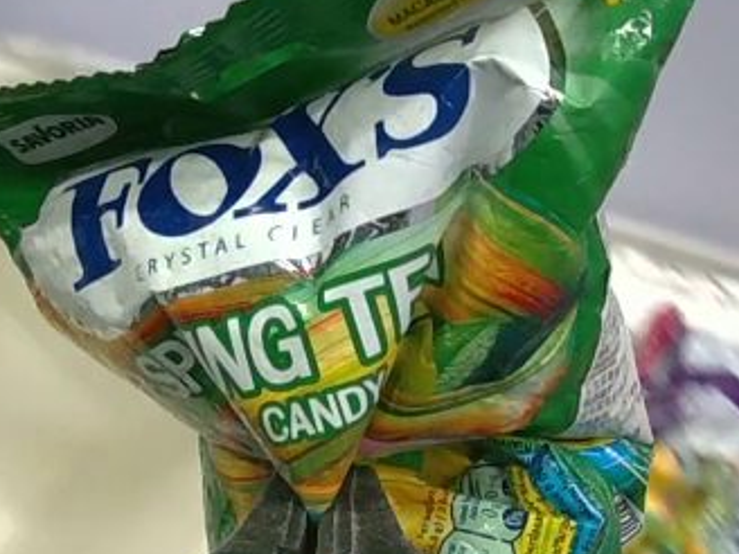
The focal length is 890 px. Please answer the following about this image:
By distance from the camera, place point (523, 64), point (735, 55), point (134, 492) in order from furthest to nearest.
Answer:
point (735, 55)
point (134, 492)
point (523, 64)

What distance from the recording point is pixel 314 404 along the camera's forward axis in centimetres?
12.0

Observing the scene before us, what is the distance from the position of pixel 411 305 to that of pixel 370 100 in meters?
0.028

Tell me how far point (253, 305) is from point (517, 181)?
38mm

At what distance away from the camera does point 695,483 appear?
1.653 ft

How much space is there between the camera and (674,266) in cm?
73.4

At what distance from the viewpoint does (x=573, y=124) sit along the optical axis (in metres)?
0.113

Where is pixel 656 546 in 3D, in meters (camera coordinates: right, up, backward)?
(0.164, -0.153, -0.493)

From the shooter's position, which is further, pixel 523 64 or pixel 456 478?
pixel 456 478

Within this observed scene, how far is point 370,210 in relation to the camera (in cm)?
11.7

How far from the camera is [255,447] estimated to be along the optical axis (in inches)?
5.24

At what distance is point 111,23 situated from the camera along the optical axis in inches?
34.21

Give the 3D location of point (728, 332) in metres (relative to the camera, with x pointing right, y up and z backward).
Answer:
(0.277, -0.043, -0.684)

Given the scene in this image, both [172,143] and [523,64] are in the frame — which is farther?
[172,143]

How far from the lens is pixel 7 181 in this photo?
14.7cm

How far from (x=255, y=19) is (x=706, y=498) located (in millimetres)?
460

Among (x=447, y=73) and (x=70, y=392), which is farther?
(x=70, y=392)

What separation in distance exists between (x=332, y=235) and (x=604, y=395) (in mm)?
61

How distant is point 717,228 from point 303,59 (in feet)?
2.267

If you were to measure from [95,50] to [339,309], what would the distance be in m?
0.855

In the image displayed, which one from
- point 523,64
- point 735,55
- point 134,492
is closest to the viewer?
point 523,64

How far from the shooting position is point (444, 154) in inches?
4.56

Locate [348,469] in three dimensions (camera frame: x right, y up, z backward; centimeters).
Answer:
(-0.3, -2.8, -12.7)
